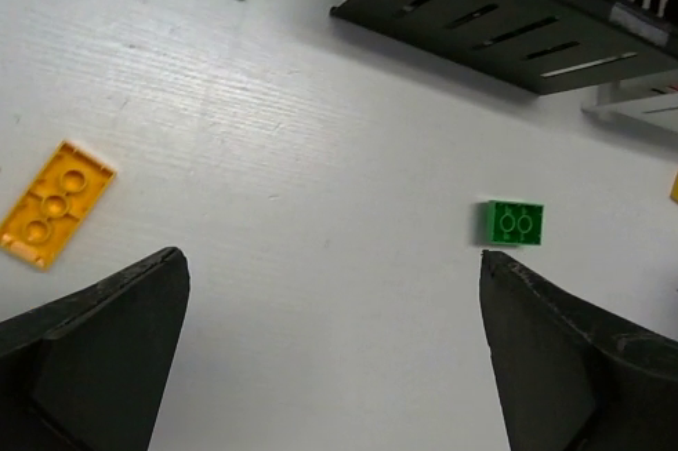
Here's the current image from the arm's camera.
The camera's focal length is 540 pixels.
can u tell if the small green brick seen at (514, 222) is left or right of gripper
The small green brick seen at (514, 222) is positioned to the gripper's right.
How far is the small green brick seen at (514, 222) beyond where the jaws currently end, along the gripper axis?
For the fingertips to be even with the small green brick seen at (514, 222), the arm must advance 16.2 cm.
